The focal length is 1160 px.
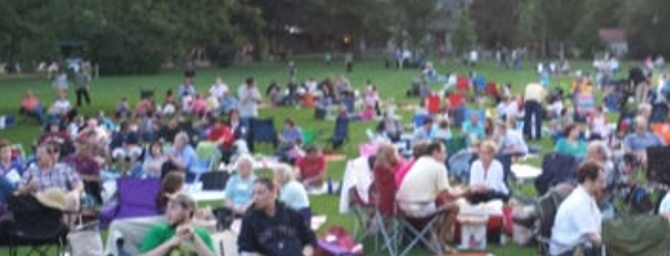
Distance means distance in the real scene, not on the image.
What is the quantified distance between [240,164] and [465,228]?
7.59 feet

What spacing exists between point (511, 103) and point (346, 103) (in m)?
5.81

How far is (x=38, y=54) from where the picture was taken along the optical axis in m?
37.4

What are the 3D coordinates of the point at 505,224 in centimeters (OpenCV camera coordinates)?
(168, 95, 1137)

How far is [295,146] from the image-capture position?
63.1 ft

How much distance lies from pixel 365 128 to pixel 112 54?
91.3 ft

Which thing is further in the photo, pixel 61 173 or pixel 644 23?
pixel 644 23

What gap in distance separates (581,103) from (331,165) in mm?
8810

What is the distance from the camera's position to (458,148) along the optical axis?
16.2 meters

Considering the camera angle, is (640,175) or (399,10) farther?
(399,10)

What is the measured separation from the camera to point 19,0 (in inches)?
859

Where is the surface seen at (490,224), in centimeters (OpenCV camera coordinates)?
(151, 94, 1128)

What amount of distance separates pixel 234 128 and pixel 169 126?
117 centimetres

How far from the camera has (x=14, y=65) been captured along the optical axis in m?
59.4

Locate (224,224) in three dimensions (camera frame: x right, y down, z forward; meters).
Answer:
(-0.91, 0.80, 9.81)

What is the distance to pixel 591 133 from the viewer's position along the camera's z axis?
19293 millimetres

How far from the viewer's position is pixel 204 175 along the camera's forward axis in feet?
49.2

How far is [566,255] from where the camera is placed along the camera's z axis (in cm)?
847

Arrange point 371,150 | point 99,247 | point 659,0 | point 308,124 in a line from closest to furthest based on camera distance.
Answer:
point 99,247 → point 371,150 → point 308,124 → point 659,0

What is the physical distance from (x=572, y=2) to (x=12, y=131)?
4627 cm

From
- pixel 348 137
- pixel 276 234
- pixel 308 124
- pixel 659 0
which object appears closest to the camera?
pixel 276 234

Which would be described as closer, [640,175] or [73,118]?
[640,175]

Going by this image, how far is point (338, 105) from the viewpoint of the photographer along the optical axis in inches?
1174
